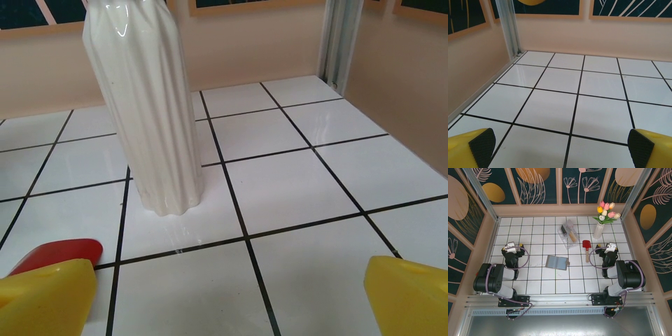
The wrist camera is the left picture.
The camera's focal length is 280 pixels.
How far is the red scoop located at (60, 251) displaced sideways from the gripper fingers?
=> Roughly 0.126 m left for the red scoop located at (60, 251).
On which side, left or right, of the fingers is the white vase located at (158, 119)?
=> My answer: left.
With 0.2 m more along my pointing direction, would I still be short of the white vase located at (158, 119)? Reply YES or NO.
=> NO
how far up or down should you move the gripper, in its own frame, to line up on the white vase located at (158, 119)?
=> 0.022 m up relative to the gripper axis.
